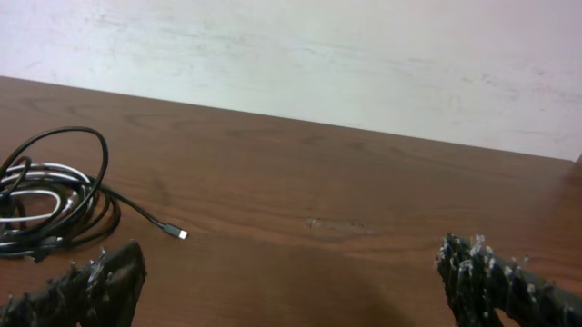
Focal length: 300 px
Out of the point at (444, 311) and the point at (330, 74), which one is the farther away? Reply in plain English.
the point at (330, 74)
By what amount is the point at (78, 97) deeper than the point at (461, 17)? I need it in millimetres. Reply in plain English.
I'd say 87 mm.
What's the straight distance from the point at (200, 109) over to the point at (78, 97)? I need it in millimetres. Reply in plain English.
It comes to 242 mm.
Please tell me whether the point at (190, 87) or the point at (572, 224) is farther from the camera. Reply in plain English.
It would be the point at (190, 87).
